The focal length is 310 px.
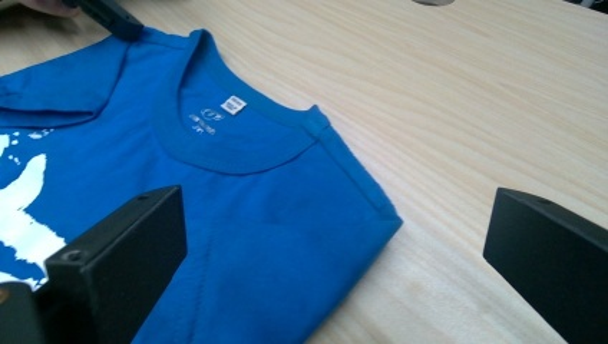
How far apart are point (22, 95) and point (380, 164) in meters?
0.247

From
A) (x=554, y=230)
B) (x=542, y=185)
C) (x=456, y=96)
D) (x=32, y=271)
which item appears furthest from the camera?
(x=456, y=96)

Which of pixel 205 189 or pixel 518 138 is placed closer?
pixel 205 189

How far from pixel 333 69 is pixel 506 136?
0.128m

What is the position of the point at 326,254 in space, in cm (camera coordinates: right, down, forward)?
(1.1, 3.9, 14.7)

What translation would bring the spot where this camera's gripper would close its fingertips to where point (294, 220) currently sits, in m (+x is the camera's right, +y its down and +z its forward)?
(-0.013, 0.018, 0.046)

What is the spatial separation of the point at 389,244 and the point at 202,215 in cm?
9.5

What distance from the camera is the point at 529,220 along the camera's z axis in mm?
76

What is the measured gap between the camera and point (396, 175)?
178 mm

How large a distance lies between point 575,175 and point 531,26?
17.4 cm

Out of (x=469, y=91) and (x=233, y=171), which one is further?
(x=469, y=91)

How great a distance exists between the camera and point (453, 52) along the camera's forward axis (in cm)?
25.4

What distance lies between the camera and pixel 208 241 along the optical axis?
152mm

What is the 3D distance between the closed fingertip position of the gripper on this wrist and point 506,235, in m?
0.055

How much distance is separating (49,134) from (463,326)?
0.841 feet

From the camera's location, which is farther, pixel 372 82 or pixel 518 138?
pixel 372 82

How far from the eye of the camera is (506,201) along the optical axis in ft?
0.270

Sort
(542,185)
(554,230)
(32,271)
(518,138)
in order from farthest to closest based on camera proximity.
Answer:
(518,138), (542,185), (32,271), (554,230)

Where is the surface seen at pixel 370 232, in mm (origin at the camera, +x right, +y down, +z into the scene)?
(33, 30, 153)

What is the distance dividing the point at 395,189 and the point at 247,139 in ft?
0.304

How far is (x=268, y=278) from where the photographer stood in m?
0.140

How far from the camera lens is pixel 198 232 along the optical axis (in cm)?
15.4

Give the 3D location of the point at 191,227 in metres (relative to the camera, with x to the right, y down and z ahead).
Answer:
(-0.057, 0.028, 0.157)

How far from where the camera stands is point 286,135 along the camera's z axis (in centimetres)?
19.5

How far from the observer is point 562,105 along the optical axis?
21.4 centimetres

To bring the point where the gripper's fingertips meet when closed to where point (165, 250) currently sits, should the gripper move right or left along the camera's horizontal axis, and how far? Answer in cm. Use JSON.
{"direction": "left", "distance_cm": 4.3}

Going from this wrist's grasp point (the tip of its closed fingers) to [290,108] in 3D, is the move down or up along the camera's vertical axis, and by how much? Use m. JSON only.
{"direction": "up", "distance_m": 0.050}
